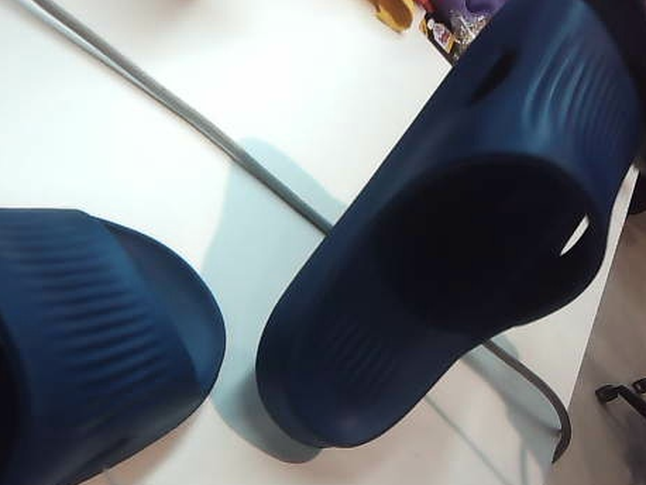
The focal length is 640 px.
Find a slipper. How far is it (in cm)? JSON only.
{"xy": [450, 254], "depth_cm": 32.7}
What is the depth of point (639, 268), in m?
3.083
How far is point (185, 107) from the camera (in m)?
0.403
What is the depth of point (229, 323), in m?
0.343
